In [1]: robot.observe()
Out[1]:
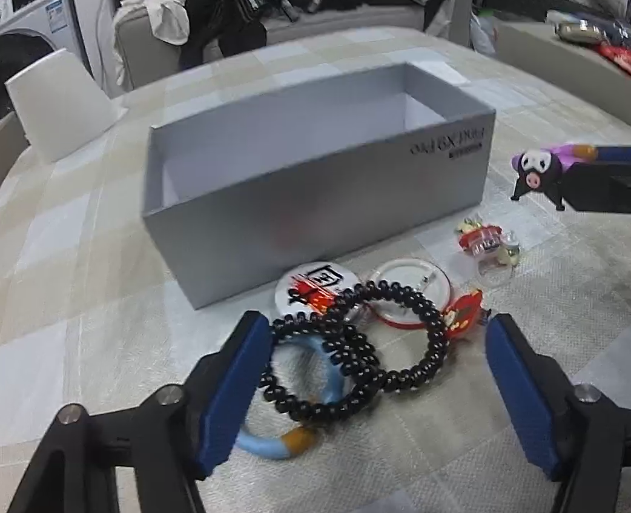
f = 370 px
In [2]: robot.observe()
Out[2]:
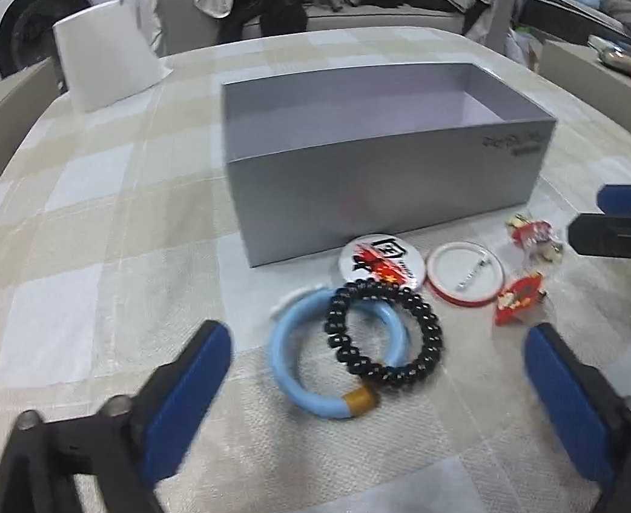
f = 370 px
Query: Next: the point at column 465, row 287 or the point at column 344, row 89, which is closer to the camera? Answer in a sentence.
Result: Out of the point at column 465, row 287 and the point at column 344, row 89, closest to the camera is the point at column 465, row 287.
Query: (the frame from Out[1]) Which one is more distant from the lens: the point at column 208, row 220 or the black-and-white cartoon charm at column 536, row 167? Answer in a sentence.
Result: Checking the point at column 208, row 220 against the black-and-white cartoon charm at column 536, row 167, the farther from the camera turns out to be the point at column 208, row 220.
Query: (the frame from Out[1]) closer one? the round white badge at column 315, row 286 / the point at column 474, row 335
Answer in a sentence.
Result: Between the point at column 474, row 335 and the round white badge at column 315, row 286, the nearer to the camera turns out to be the point at column 474, row 335.
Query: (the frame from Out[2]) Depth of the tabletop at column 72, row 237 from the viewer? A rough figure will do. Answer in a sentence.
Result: The camera is separated from the tabletop at column 72, row 237 by 22 centimeters.
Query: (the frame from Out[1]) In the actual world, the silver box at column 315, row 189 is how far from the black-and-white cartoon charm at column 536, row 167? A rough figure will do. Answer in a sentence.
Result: Going straight from the silver box at column 315, row 189 to the black-and-white cartoon charm at column 536, row 167 covers 9 centimeters.
